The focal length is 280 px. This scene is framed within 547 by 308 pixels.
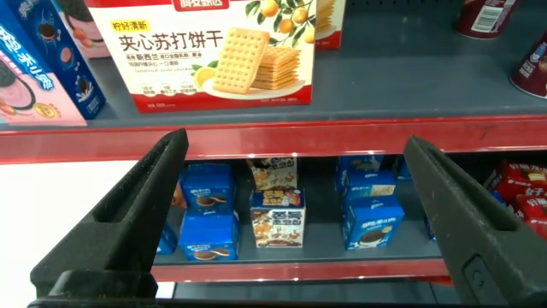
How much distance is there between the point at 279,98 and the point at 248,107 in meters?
0.04

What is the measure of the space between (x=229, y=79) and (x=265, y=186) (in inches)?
19.01

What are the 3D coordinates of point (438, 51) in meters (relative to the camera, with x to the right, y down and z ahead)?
(0.234, -0.151, 0.390)

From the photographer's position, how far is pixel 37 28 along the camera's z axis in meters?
0.25

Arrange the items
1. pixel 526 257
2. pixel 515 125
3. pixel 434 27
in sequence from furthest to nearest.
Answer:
pixel 434 27
pixel 515 125
pixel 526 257

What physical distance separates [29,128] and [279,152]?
0.29 m

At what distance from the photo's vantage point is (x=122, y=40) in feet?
0.86

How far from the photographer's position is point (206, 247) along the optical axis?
0.60m

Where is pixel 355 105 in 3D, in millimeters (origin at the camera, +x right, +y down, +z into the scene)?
(95, -60, 319)

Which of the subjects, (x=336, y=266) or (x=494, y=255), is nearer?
(x=494, y=255)

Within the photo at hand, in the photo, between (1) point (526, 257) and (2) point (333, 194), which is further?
(2) point (333, 194)

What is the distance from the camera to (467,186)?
9.3 centimetres

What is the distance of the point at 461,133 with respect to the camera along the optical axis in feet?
1.01

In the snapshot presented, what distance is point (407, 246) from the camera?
2.225 ft

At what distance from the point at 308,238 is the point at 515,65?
0.52 m

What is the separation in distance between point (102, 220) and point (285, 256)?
0.64 metres

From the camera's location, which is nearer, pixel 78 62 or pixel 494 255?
pixel 494 255

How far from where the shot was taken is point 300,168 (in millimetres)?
818

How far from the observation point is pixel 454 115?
12.05 inches

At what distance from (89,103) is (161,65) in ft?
0.35

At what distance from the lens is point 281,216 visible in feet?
1.90

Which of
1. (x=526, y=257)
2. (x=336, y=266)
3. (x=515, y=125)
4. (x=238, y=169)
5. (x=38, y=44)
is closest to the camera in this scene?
(x=526, y=257)

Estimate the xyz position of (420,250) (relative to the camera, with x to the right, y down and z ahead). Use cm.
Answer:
(35.8, 22.2, 67.2)
